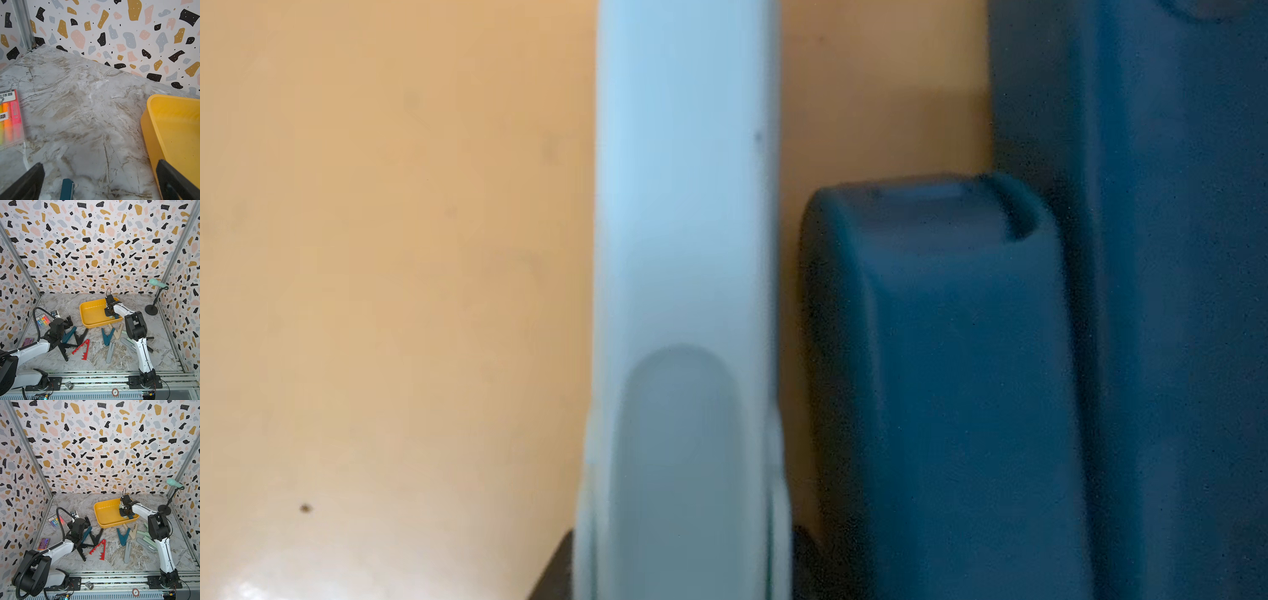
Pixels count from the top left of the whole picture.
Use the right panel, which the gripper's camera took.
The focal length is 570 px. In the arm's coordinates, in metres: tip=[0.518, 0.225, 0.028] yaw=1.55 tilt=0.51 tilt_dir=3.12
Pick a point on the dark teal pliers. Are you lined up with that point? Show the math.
Dark teal pliers: at (1165, 259)
Going straight down, the gripper lands at: (693, 562)
Offset right in the picture ≈ 0.058 m
Offset up in the picture ≈ 0.047 m
Picture right, in the arm's axes = (cos(yaw), sin(yaw)) = (cos(1.55), sin(1.55)) = (0.021, 1.000)
Picture up, in the arm's axes = (-sin(yaw), cos(yaw)) = (-1.000, 0.021)
Move = offset right · picture right + offset up · picture up = 0.058 · (0.021, 1.000) + 0.047 · (-1.000, 0.021) = (-0.046, 0.059) m
Goal = tip + move = (0.518, 0.225) + (-0.046, 0.059) = (0.472, 0.284) m
Length of the move = √((-0.046)² + 0.059²) = 0.075 m
Lined up (within 0.02 m)? 0.075 ≥ 0.02, so no
